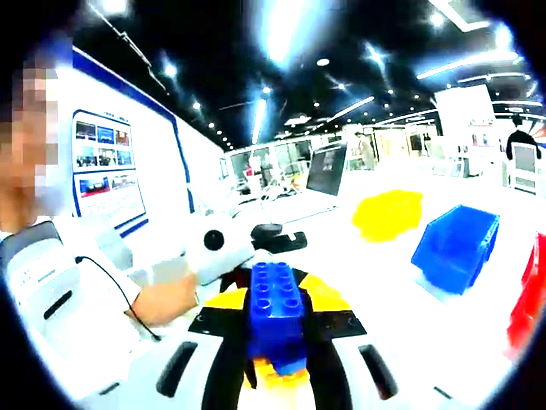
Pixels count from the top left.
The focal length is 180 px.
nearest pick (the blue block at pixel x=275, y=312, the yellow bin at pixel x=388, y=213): the blue block
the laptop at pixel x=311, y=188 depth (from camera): 87 cm
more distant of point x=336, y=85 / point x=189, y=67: point x=336, y=85
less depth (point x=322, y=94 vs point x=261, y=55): point x=261, y=55
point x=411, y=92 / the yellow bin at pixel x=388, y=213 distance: 528 cm
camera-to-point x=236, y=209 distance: 103 cm
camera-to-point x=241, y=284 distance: 20 cm
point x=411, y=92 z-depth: 302 cm
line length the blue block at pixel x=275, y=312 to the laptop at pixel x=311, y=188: 82 cm
